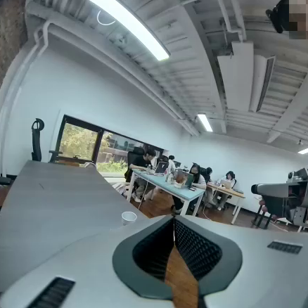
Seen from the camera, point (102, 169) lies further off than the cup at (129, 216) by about 2.20 m.
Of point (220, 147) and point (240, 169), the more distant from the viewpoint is point (220, 147).
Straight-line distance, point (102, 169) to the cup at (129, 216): 2.50 m.
